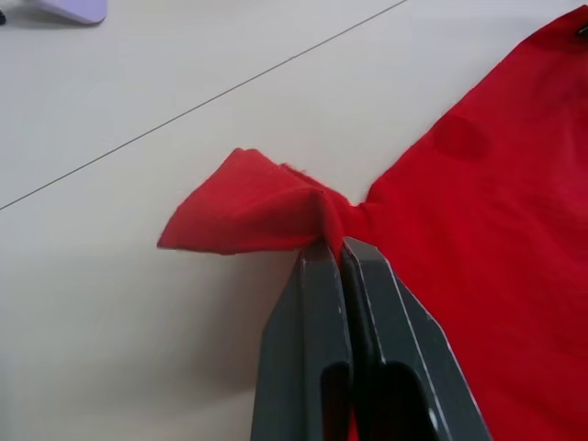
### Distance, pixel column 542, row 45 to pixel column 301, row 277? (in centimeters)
28.5 cm.

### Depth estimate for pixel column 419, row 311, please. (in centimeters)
6.4 cm.

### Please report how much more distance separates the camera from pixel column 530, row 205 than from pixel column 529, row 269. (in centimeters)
2.2 cm.

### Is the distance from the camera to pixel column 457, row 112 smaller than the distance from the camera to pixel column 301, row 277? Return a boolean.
False

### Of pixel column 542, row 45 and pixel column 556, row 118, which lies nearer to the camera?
Pixel column 556, row 118.

